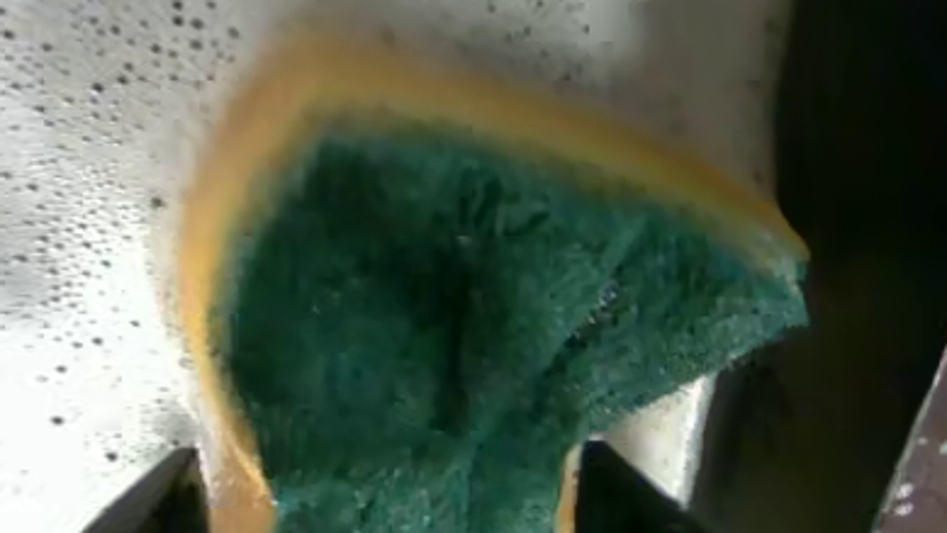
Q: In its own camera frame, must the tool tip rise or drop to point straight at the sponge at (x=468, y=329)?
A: up
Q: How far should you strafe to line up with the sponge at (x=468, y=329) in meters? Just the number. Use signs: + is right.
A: +0.01
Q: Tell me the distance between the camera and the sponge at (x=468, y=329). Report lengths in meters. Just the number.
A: 0.09
